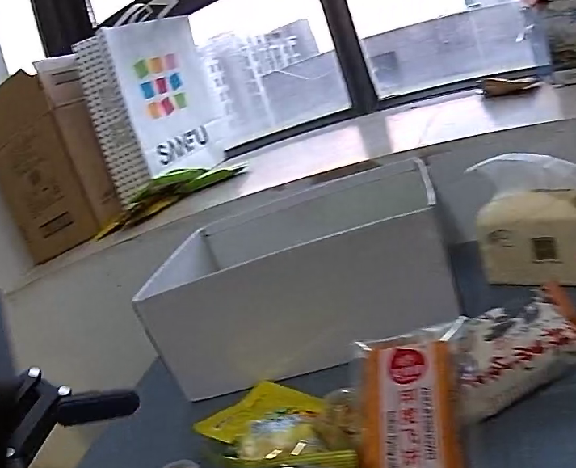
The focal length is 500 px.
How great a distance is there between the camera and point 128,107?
97.2cm

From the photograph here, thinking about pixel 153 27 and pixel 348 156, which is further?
pixel 153 27

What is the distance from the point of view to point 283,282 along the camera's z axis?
415 mm

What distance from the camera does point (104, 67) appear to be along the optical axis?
0.943m

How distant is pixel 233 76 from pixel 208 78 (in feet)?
0.206

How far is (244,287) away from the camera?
0.422 metres

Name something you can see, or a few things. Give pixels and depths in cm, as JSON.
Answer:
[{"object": "tissue pack", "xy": [552, 243], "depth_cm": 39.4}, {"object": "cardboard box", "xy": [31, 162], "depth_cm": 94.8}, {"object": "paper bag", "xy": [152, 106], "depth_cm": 104.1}, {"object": "white box", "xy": [297, 292], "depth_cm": 41.6}]

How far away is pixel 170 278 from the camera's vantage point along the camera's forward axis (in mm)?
530

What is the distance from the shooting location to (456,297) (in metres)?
0.393

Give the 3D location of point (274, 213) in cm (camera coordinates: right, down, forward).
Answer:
(-1.7, -2.5, 61.2)

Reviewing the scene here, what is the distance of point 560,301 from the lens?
30.8cm

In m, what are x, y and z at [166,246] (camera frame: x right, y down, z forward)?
(-0.184, 0.013, 0.738)

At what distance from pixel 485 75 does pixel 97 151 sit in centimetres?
84.8

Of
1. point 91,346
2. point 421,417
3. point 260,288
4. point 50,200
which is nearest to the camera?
point 421,417

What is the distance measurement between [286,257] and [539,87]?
62.4 centimetres

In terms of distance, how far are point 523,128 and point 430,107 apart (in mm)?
390

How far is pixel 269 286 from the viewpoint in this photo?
41.9cm

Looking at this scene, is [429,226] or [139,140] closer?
[429,226]
